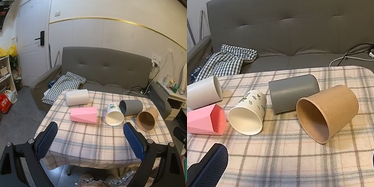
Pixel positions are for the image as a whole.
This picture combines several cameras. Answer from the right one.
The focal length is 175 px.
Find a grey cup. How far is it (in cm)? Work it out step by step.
Location: (293, 92)
Endpoints: (270, 98), (319, 89)
Apparent size = √((319 − 270)² + (98 − 89)²) = 50 px
True size ≈ 10.2 cm
Distance = focal length × true size ÷ apparent size = 175 × 10.2 ÷ 50 = 35.7 cm
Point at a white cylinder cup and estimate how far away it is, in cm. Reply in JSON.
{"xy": [202, 92], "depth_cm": 40.6}
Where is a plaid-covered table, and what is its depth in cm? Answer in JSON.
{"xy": [290, 171], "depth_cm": 27.6}
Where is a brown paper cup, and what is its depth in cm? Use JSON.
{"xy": [327, 113], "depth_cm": 27.2}
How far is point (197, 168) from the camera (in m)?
0.074
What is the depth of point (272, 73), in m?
0.529
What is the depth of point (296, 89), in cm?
35.8
